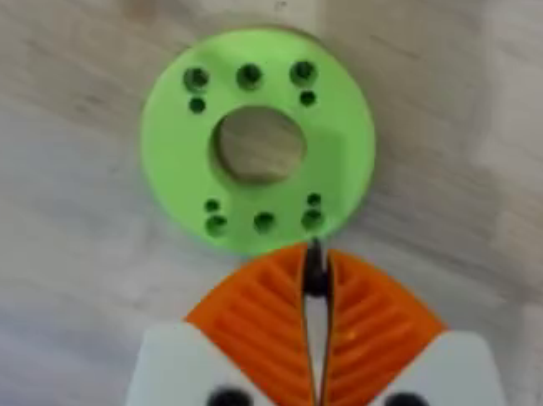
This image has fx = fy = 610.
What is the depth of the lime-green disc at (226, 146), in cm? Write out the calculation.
True size ≈ 8.7 cm
Opposite edges: (146, 169), (368, 108)
Size in the image = sqrt((368 - 146)^2 + (169 - 108)^2) = 230 px
Depth = focal length * true size / size in the image = 610 * 8.7 / 230 = 23.1 cm
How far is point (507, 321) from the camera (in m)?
0.291
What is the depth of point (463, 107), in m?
0.245
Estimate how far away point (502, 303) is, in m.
0.286
